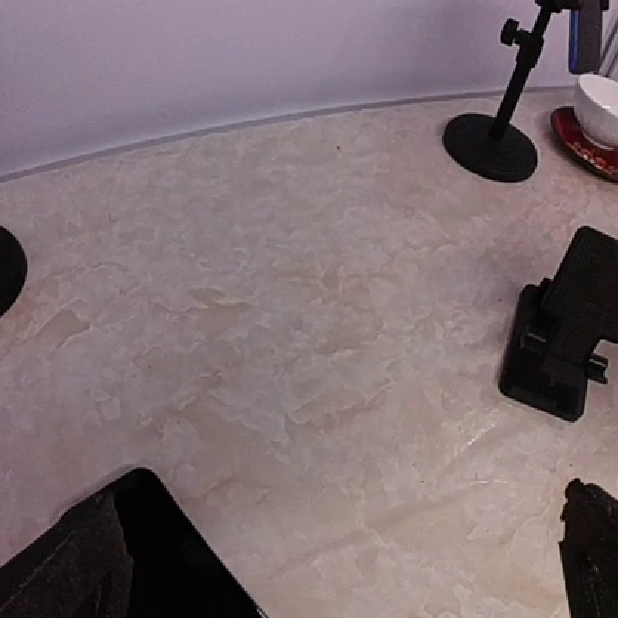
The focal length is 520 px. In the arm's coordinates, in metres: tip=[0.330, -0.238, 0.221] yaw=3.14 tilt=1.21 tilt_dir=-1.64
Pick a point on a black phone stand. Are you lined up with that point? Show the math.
Black phone stand: pixel (593, 302)
Spot straight below the gripper: (280, 614)
Gap right in the picture ≈ 0.199 m
Gap up in the picture ≈ 0.176 m
Picture right, in the arm's axes = (cos(yaw), sin(yaw)) = (cos(3.14), sin(3.14)) = (-1.000, 0.002)
Picture up, in the arm's axes = (-sin(yaw), cos(yaw)) = (-0.002, -1.000)
Move = gap right * picture right + gap up * picture up = 0.199 * (-1.000, 0.002) + 0.176 * (-0.002, -1.000) = (-0.199, -0.176) m
Goal = tip + move = (0.330, -0.238) + (-0.199, -0.176) = (0.131, -0.414) m
Distance to move = sqrt((-0.199)^2 + (-0.176)^2) = 0.266 m
Lined up (within 0.02 m)? 0.266 >= 0.02, so no
